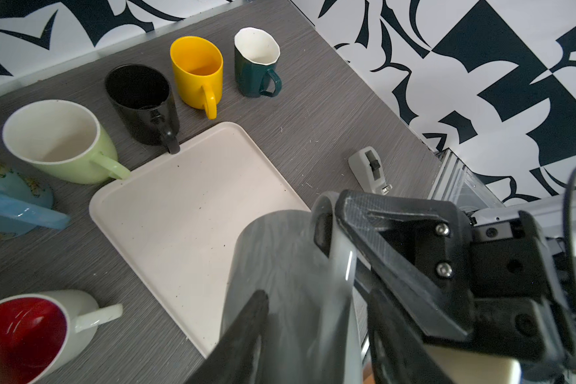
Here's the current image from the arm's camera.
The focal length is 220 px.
(1) Next target the black mug located at x=137, y=86: what gripper-frame move gets the fingertips there in cm?
Solution: Shift 28.4 cm left, 5.1 cm up and 32.2 cm forward.
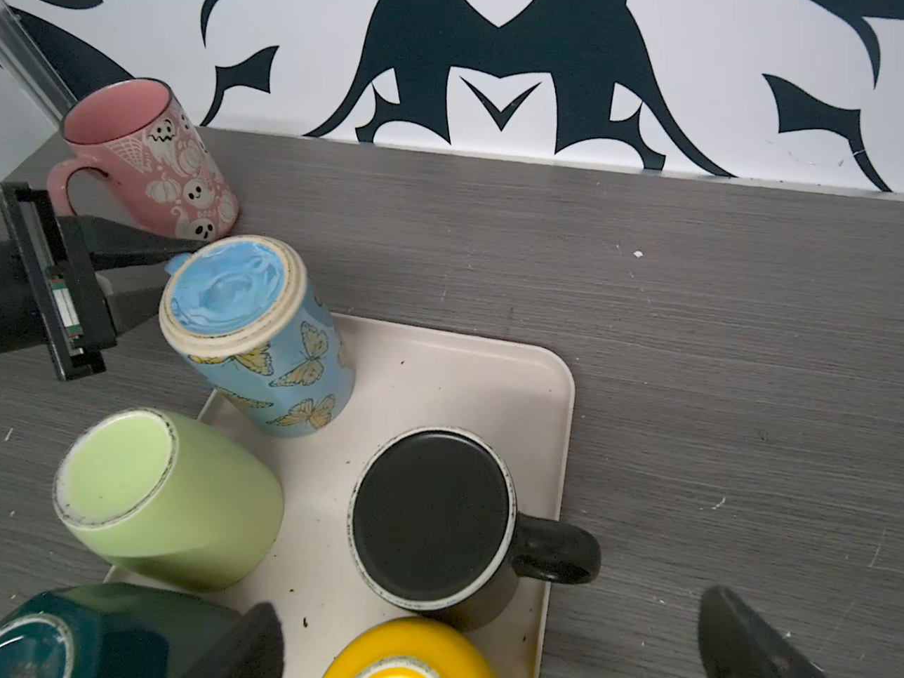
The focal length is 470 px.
(2) Next target the pink mug located at x=133, y=137: what gripper-frame move gets the fingertips there in cm?
Solution: Shift 27.4 cm left, 5.5 cm up and 33.4 cm forward.
